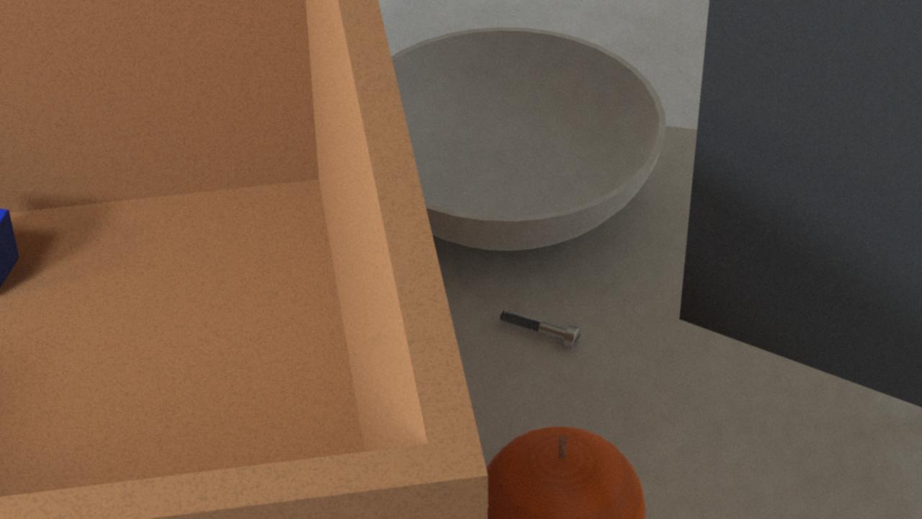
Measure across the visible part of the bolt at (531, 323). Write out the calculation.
Actual span ≈ 3.6 cm
Opposite edges: (501, 313), (579, 339)
Span in the image = √((579 − 501)² + (339 − 313)²) = 82 px
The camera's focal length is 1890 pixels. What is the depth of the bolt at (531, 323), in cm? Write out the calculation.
Depth = focal length × actual span / span in the image = 1890 × 3.6 / 82 = 83.0 cm
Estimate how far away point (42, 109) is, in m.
0.83
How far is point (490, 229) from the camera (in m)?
0.80
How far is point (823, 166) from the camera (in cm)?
58.8
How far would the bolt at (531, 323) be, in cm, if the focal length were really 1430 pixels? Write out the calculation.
Depth = focal length × actual span / span in the image = 1430 × 3.6 / 82 = 62.8 cm
